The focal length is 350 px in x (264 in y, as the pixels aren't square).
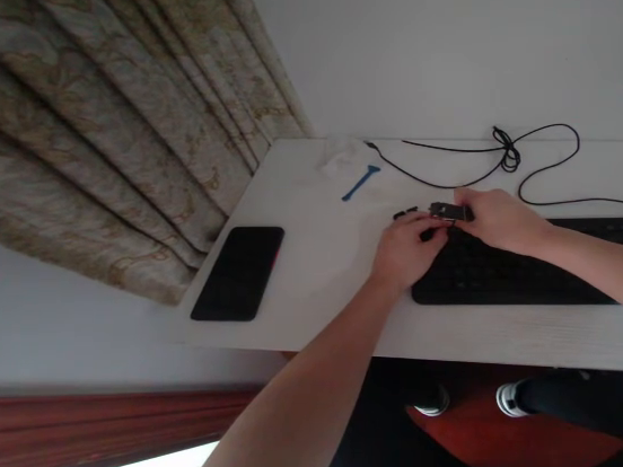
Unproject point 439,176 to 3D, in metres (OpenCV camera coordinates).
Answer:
(0.198, -0.117, 0.521)

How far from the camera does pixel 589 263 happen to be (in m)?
0.26

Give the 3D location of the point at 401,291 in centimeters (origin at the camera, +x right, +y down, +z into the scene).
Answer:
(10.1, 8.8, 40.3)

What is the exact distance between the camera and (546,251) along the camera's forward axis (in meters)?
0.29

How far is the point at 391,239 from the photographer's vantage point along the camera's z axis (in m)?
0.42

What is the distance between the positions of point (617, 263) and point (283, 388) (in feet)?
1.02

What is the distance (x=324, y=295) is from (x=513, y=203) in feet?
0.91

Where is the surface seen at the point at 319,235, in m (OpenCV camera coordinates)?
(0.015, 0.003, 0.528)

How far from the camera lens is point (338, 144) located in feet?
1.99

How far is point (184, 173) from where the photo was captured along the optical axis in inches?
18.53

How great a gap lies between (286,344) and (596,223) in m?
0.43

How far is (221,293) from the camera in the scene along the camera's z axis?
1.698 feet

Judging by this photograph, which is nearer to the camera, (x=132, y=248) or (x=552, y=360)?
(x=552, y=360)

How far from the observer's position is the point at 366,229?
0.51 m

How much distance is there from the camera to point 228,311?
502 millimetres

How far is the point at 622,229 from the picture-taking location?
369 mm

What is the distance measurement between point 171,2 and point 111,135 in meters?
0.18

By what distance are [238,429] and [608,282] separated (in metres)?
0.33

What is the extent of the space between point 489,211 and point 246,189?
401mm
